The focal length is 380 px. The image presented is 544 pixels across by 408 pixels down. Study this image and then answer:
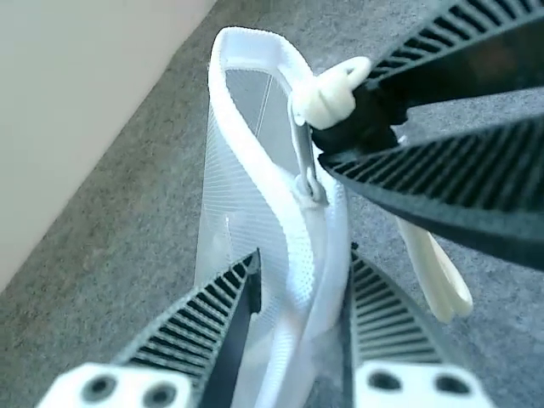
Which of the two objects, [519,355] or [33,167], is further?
[33,167]

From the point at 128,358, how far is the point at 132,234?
1.097 ft

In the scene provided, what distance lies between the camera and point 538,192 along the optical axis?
2.50 inches

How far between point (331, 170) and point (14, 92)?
16.66 inches

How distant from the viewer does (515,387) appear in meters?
0.212

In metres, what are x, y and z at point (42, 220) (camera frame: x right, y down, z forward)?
(-0.274, 0.018, 0.463)

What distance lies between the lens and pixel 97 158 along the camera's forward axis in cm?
49.1

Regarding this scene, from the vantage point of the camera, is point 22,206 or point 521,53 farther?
point 22,206

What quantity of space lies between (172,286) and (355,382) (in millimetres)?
291

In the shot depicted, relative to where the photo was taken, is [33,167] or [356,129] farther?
[33,167]

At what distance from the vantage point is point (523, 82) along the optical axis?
8.4 centimetres

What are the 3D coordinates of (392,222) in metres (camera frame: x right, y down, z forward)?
(0.089, 0.013, 0.284)

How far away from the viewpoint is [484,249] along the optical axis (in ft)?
0.227

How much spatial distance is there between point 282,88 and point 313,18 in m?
0.311

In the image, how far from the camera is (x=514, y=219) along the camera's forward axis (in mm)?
63

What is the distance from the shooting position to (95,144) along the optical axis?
0.485 meters

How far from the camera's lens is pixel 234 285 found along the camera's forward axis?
0.379 feet
